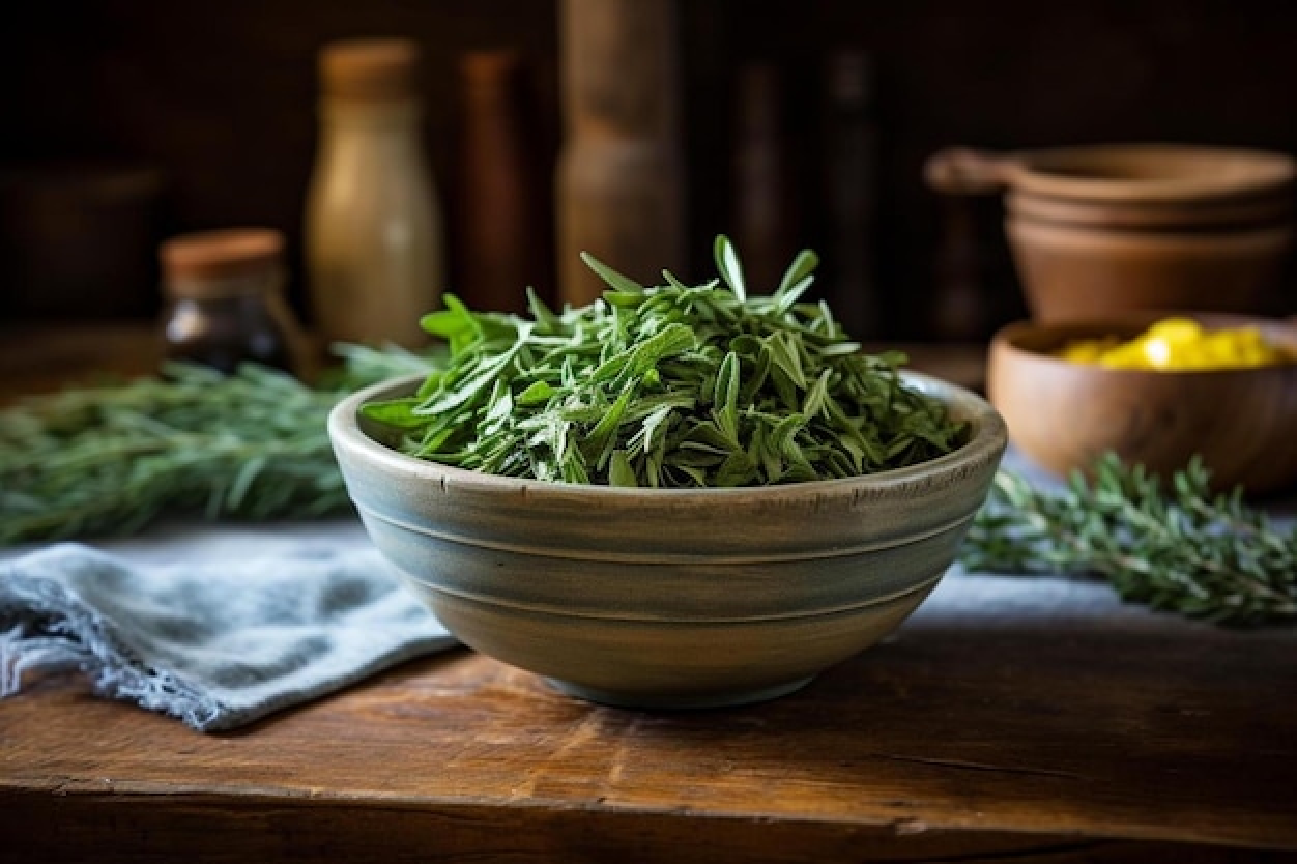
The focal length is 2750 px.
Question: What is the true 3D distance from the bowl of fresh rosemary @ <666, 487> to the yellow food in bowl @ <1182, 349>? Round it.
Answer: about 29 centimeters

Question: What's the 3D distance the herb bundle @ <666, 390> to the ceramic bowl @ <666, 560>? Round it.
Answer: about 5 centimeters

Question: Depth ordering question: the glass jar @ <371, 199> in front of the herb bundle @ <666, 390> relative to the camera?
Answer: no

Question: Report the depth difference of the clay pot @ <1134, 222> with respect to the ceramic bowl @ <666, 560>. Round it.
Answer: about 39 centimeters

